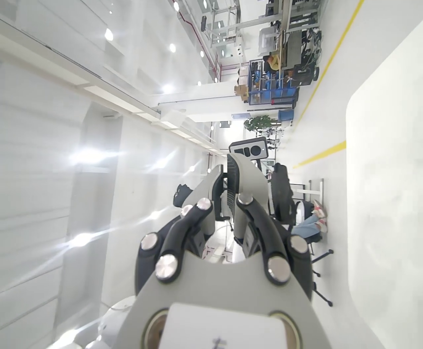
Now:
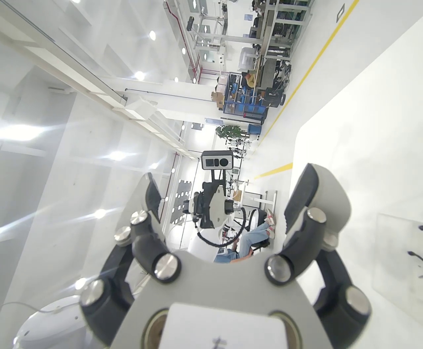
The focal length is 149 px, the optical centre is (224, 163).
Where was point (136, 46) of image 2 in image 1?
[161, 63]
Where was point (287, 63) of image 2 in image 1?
[315, 30]
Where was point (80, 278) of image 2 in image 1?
hidden
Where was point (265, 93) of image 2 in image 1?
[294, 72]
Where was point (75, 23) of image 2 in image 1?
[111, 56]
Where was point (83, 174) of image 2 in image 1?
[138, 183]
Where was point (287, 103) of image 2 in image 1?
[322, 77]
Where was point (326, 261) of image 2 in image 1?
on the gripper
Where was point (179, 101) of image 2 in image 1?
[205, 103]
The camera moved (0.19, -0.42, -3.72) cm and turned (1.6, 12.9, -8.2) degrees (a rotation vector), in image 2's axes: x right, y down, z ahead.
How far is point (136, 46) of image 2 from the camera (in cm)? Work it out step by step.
Same point in image 1: (161, 63)
Lens distortion: small
Corrected for the turn = (161, 63) rotated by (-1.6, -12.9, 8.2) degrees = (136, 46)
Shift in x = 136 - 136 = 0 px, too small to triangulate
Depth ≈ 451.3 cm
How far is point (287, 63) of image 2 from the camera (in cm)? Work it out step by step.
Same point in image 1: (315, 30)
Lens distortion: small
Corrected for the turn = (315, 30) rotated by (-1.6, -12.9, 8.2) degrees = (287, 61)
Shift in y = 61 - 63 = -2 px, too small to triangulate
Depth ≈ 337.8 cm
